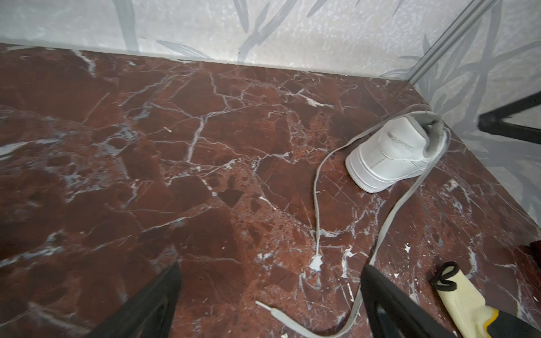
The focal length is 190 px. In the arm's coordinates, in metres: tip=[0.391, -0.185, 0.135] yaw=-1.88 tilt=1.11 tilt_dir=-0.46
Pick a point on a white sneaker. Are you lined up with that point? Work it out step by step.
White sneaker: pixel (395, 155)
Where the gripper would land, going straight down: (232, 296)
Offset right in the picture ≈ 0.197 m
Offset up in the picture ≈ 0.150 m
Picture right, in the arm's axes = (cos(yaw), sin(yaw)) = (cos(-1.88), sin(-1.88)) = (-0.304, -0.953)
Picture up, in the arm's axes = (-sin(yaw), cos(yaw)) = (0.953, -0.304)
Move = offset right · picture right + offset up · picture up = 0.197 · (-0.304, -0.953) + 0.150 · (0.953, -0.304) = (0.083, -0.233) m
Goal = tip + move = (0.391, -0.185) + (0.083, -0.233) = (0.474, -0.418) m
Length of the move = √(0.083² + (-0.233)²) = 0.247 m
Lined up (within 0.02 m)? 0.247 ≥ 0.02, so no
